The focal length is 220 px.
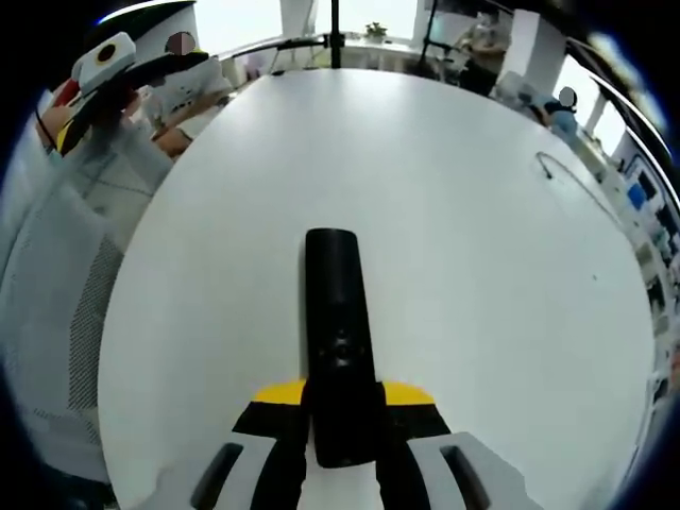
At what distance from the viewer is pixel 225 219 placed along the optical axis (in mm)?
178

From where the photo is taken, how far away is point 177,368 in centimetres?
11.9

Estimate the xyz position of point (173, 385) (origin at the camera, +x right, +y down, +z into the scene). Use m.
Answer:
(-0.122, 0.082, 0.113)

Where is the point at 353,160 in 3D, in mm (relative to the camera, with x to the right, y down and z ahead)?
(12, -116, 214)

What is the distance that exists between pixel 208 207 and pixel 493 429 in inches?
12.06

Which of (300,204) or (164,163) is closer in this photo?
(300,204)

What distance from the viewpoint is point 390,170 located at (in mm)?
209

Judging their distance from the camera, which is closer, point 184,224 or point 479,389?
point 479,389

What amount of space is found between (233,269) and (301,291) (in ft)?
0.188

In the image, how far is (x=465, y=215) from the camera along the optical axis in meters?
0.184

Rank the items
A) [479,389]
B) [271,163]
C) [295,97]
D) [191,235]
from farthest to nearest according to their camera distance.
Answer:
1. [295,97]
2. [271,163]
3. [191,235]
4. [479,389]

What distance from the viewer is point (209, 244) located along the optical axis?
165 millimetres

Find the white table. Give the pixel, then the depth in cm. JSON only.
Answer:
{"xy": [479, 266], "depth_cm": 16.0}

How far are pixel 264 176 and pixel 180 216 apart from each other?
9.8cm

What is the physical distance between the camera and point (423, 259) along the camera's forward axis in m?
0.161

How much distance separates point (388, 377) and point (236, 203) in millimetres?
191

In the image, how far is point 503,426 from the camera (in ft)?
0.331

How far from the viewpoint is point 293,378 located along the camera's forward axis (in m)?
0.123
